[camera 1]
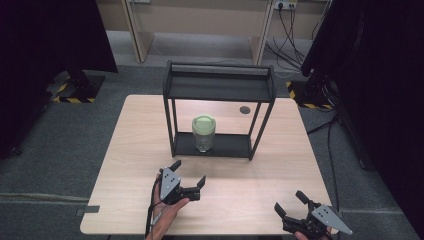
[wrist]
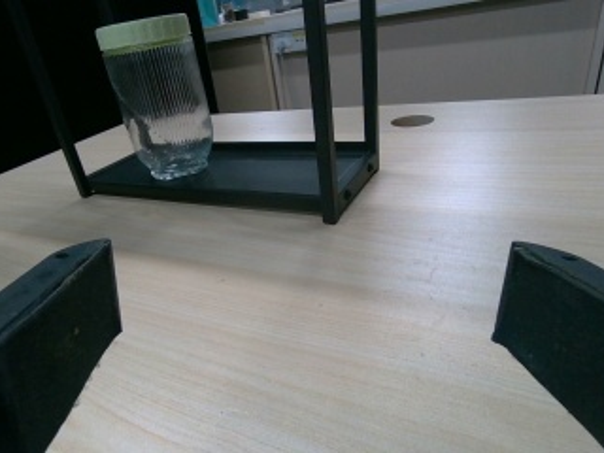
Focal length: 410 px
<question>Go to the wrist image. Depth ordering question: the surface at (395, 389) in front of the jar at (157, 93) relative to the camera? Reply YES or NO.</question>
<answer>YES.</answer>
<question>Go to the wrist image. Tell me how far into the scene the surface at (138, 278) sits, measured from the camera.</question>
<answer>27.1 centimeters.</answer>
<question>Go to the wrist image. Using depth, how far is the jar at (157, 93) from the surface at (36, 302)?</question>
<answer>31.1 centimeters.</answer>
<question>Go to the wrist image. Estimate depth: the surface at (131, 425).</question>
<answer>16.9 centimeters.</answer>
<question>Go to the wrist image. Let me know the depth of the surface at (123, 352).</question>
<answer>20.9 centimeters.</answer>
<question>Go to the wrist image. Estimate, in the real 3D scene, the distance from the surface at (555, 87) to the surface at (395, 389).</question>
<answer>164.6 centimeters.</answer>
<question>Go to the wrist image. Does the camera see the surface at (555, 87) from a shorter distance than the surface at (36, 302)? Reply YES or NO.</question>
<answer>NO.</answer>
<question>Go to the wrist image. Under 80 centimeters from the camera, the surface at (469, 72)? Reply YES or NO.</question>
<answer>NO.</answer>
